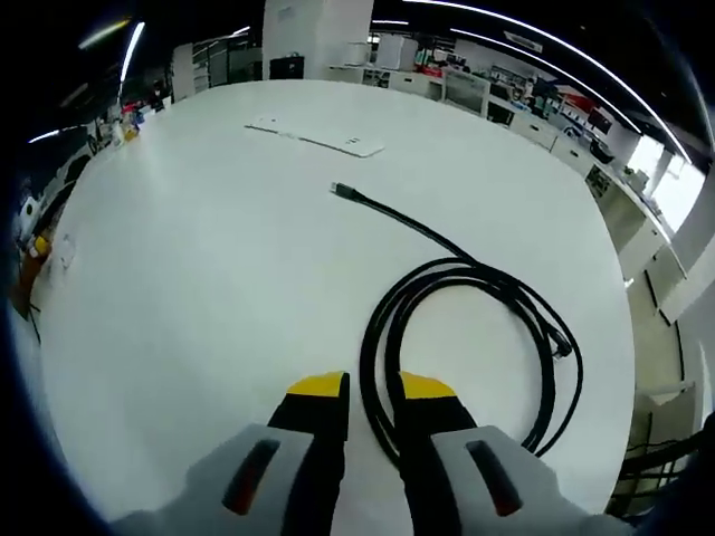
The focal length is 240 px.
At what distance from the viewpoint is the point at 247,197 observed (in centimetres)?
21.2

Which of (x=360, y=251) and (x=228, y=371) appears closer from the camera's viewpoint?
(x=228, y=371)

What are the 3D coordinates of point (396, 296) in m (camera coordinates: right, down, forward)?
(0.016, 0.016, 0.154)

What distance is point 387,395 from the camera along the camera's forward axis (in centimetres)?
11.9

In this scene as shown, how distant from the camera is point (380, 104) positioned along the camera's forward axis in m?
0.496

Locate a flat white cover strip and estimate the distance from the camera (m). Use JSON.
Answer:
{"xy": [316, 137], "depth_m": 0.311}

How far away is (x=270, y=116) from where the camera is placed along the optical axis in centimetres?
39.0

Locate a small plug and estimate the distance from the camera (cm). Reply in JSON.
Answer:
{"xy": [342, 191], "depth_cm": 22.1}

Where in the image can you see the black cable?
(480,302)

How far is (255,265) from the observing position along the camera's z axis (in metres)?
0.162

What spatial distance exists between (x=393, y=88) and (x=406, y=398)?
7.987ft

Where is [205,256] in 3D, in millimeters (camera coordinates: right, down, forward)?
(-139, -13, 162)

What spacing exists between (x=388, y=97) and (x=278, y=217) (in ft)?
2.067

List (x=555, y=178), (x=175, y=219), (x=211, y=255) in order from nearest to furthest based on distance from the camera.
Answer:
(x=211, y=255) < (x=175, y=219) < (x=555, y=178)

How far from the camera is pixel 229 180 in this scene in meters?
0.231

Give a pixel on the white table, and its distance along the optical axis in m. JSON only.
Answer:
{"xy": [201, 290], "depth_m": 0.143}

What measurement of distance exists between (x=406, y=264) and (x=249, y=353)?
0.414ft

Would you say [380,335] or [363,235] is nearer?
[380,335]

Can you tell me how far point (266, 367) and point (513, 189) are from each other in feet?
1.199

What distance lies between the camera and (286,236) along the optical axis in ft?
0.598

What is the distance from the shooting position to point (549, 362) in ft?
0.426
